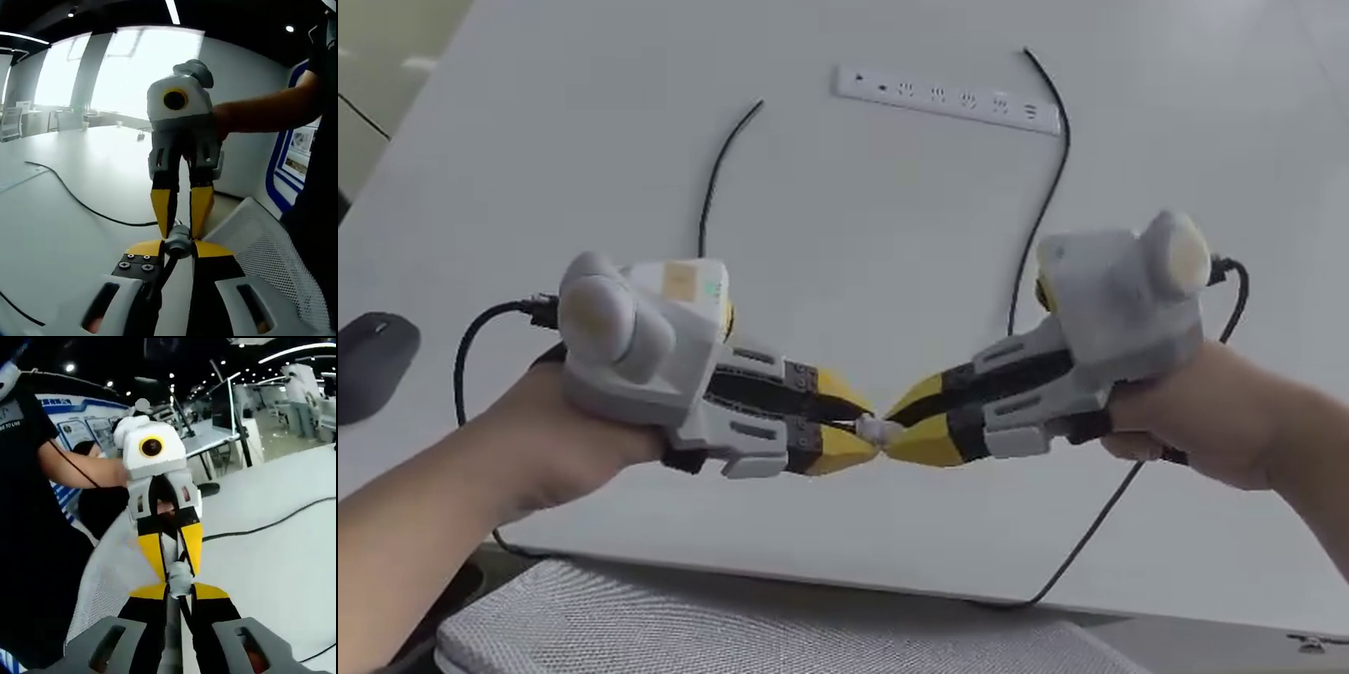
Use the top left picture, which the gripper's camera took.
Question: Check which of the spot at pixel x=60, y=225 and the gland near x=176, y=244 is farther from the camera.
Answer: spot at pixel x=60, y=225

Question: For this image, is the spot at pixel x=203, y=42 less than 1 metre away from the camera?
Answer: no

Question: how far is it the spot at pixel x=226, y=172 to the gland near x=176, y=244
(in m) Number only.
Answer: 2.37

